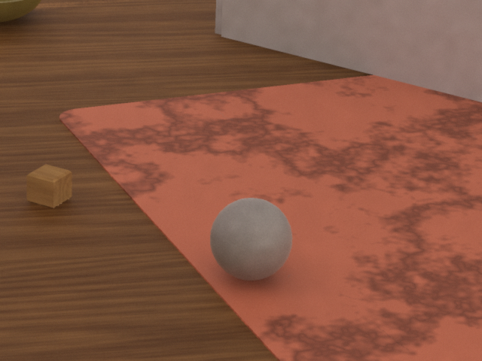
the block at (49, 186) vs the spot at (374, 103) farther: The spot at (374, 103)
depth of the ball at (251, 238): 82.5 cm
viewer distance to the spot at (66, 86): 110.9 cm
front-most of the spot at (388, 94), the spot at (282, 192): The spot at (282, 192)
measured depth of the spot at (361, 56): 115.4 cm
